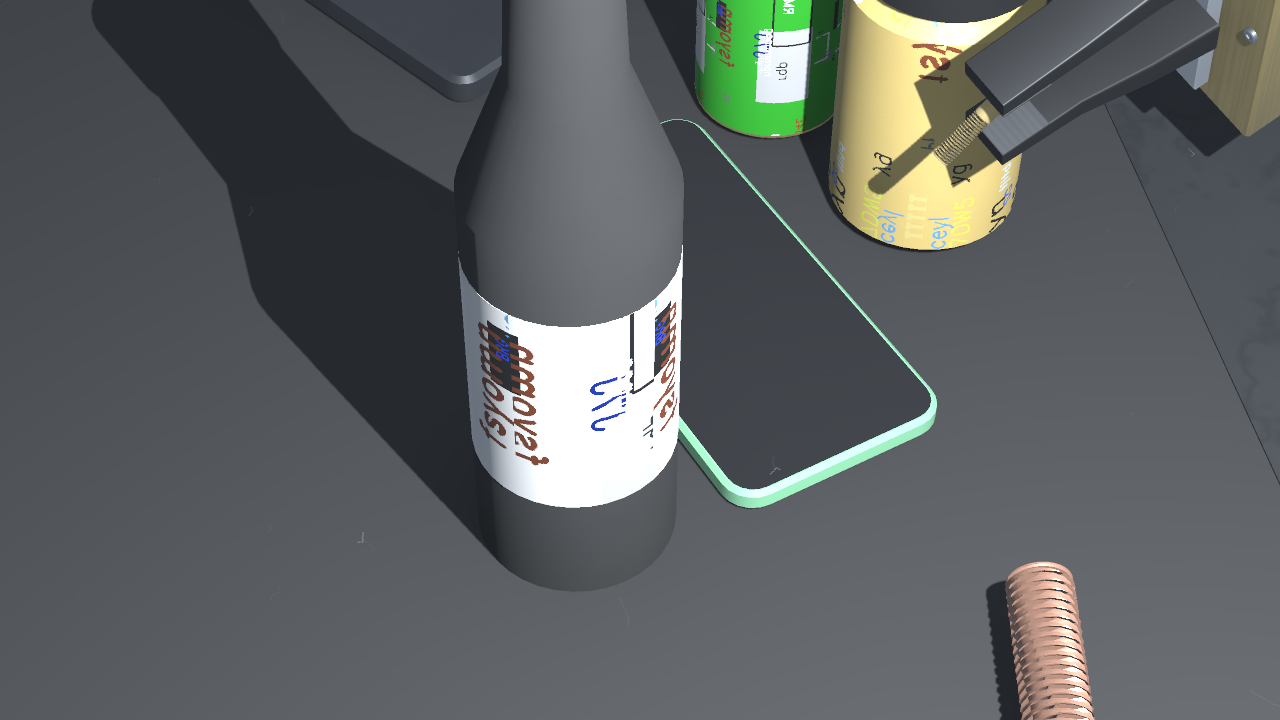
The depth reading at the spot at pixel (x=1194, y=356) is 770 millimeters.
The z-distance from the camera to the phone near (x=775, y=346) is 761 millimeters.
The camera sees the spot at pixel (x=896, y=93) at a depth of 747 millimeters.
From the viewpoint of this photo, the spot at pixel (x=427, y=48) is 850 millimeters away.
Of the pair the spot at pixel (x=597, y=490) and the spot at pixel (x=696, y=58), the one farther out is the spot at pixel (x=696, y=58).
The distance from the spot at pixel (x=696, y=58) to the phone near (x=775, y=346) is 127 millimeters.
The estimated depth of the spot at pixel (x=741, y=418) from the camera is 741 millimeters.
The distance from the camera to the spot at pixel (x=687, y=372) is 753 millimeters.
